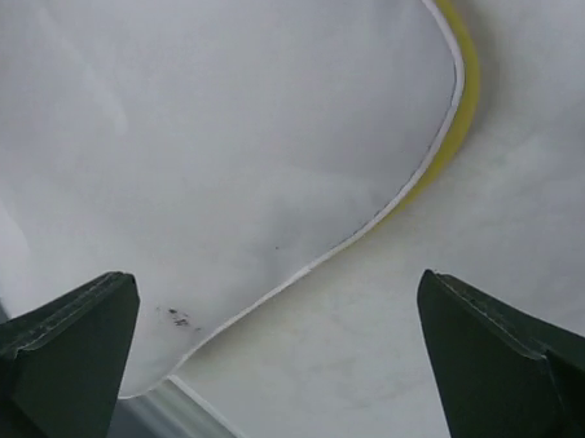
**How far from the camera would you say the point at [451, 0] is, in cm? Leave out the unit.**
20.5

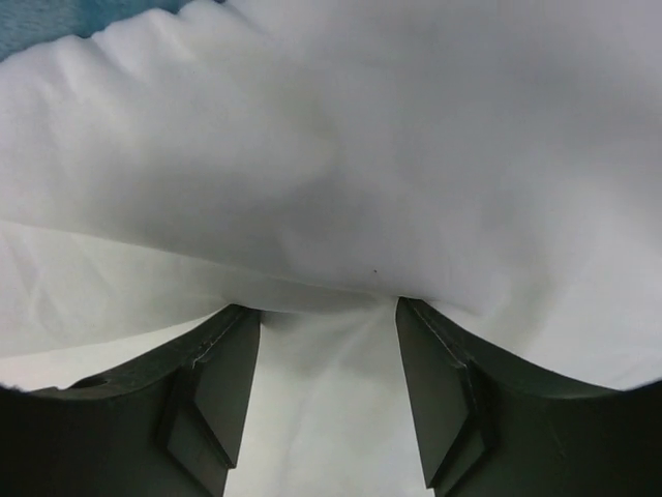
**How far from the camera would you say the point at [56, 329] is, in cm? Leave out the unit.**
14.7

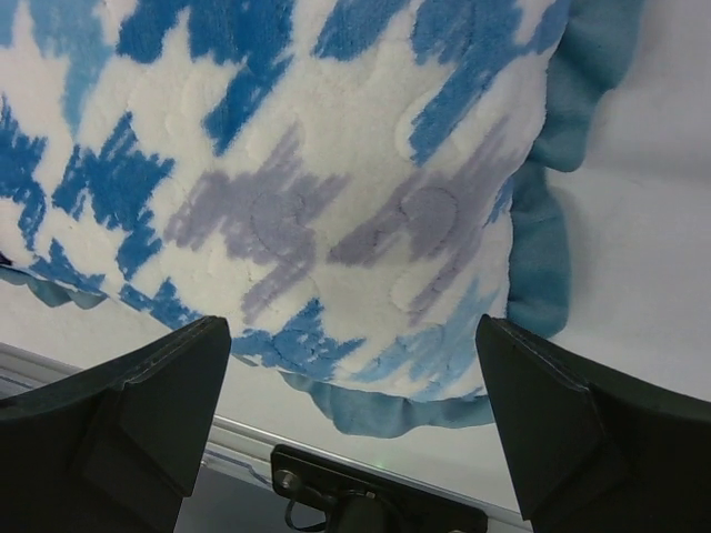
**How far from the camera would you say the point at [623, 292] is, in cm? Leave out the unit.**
23.0

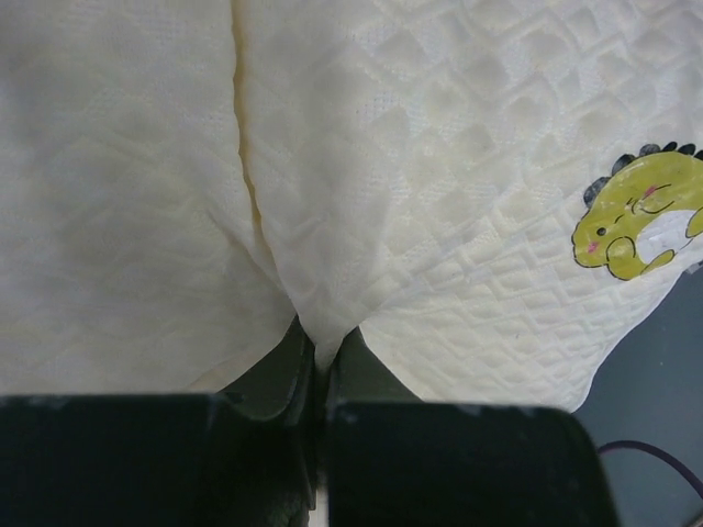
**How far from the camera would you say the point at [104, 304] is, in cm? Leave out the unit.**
13.3

